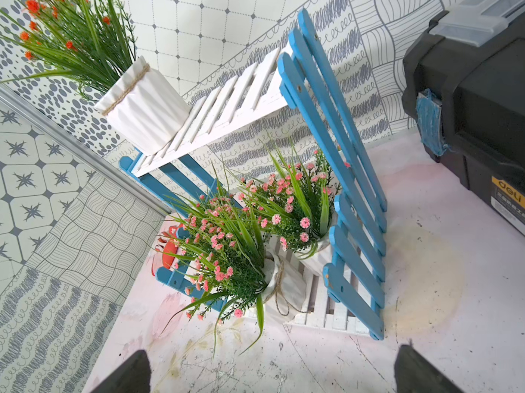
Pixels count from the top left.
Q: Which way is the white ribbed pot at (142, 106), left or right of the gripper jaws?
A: left
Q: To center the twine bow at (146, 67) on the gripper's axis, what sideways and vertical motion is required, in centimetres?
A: left by 14.8 cm; up by 10.5 cm
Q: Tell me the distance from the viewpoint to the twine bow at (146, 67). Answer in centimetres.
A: 29.8 cm
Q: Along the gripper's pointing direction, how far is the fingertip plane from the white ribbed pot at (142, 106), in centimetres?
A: 25.5 cm
